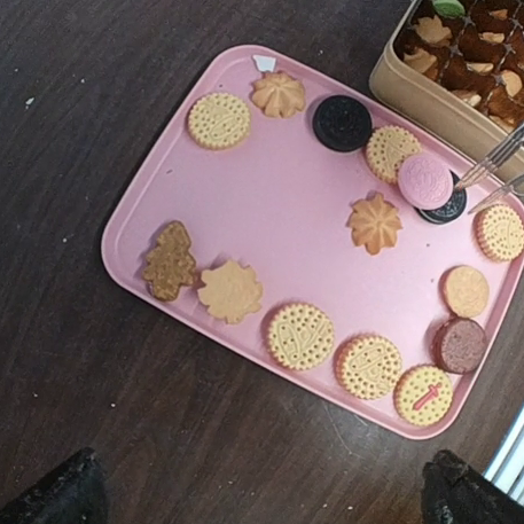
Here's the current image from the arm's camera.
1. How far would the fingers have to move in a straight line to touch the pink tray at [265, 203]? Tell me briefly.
The gap between the jaw tips and the pink tray at [265, 203] is about 217 mm.
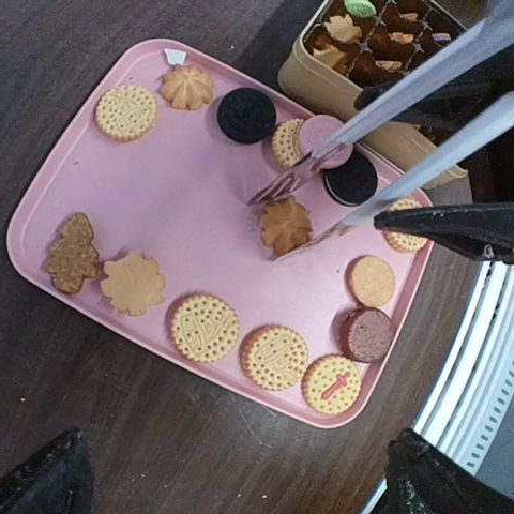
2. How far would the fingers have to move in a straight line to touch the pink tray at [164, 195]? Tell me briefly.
The gap between the jaw tips and the pink tray at [164, 195] is about 202 mm.
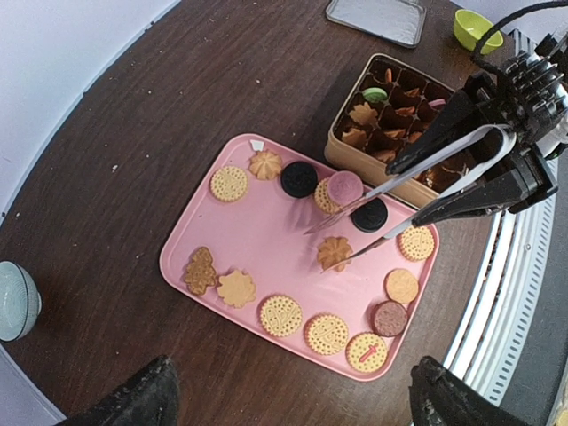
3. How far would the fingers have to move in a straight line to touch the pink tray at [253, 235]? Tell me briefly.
The gap between the jaw tips and the pink tray at [253, 235] is about 272 mm.
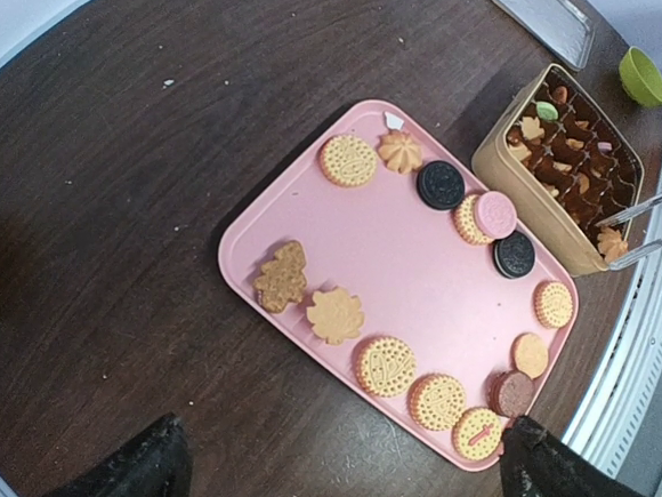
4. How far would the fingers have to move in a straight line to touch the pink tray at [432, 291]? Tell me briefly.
The gap between the jaw tips and the pink tray at [432, 291] is about 240 mm.
